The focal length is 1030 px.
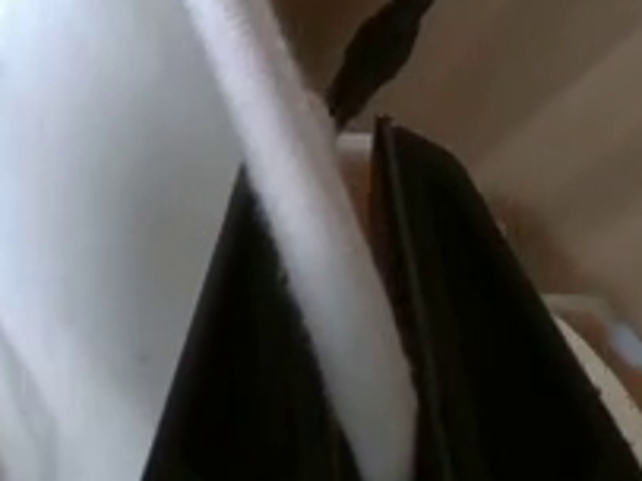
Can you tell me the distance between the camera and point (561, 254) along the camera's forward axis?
150.0 centimetres

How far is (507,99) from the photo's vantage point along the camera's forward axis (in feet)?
4.297

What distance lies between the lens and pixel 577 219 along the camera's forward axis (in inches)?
55.71

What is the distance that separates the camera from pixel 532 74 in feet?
4.097

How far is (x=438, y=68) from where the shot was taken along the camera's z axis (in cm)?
133.2

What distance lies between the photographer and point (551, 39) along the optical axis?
1.188 m

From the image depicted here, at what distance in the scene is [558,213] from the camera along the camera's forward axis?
56.08 inches

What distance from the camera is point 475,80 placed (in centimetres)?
131.8

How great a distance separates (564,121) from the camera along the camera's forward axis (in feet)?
4.204
